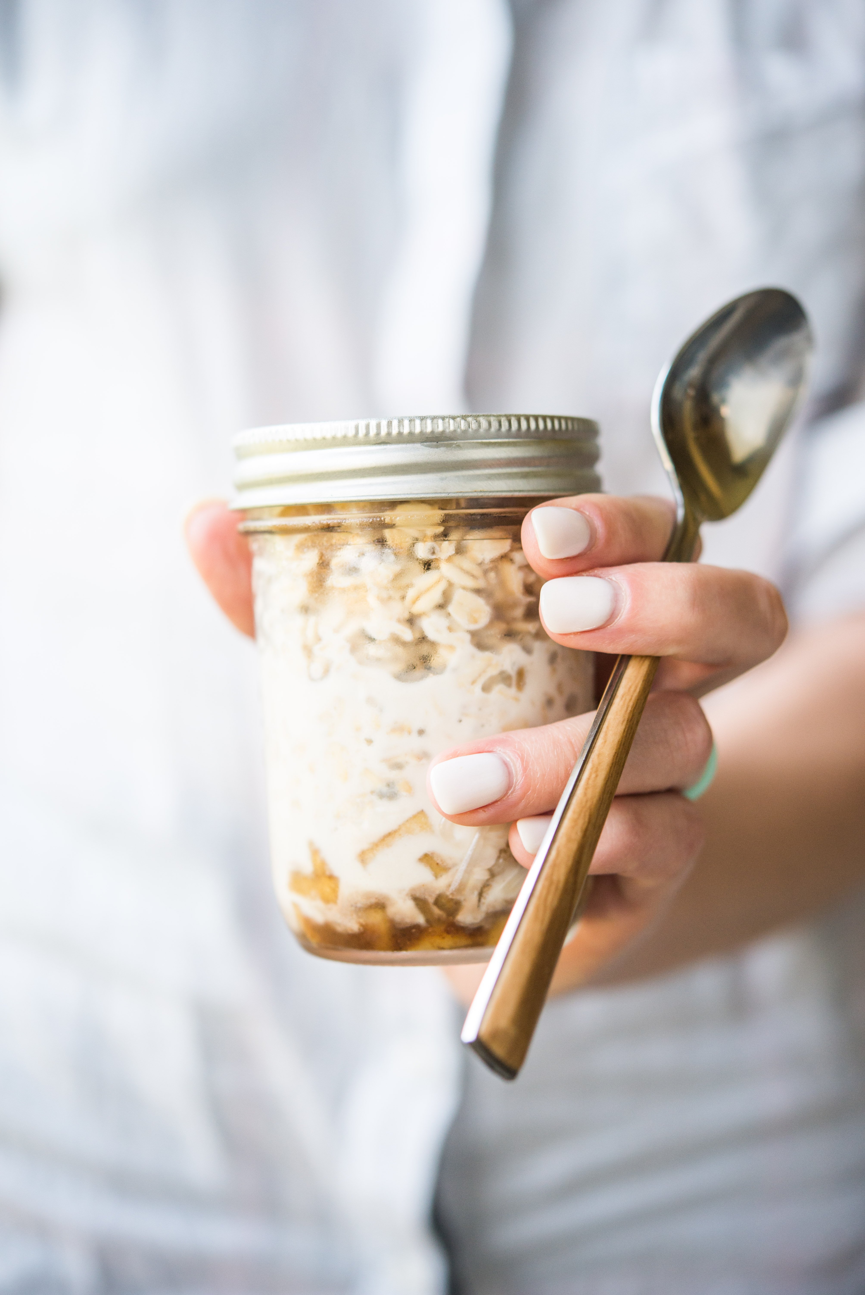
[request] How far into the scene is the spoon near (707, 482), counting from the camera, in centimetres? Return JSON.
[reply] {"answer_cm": 32.1}
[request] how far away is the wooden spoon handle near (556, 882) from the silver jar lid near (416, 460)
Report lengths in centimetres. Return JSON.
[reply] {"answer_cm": 8.3}
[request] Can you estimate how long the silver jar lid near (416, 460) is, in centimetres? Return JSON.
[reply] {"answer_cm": 7.0}
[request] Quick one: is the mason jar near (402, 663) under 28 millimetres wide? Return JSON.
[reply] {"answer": false}
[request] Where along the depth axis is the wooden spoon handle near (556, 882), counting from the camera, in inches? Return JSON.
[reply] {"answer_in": 10.0}
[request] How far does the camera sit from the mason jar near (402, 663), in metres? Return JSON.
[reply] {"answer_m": 0.275}
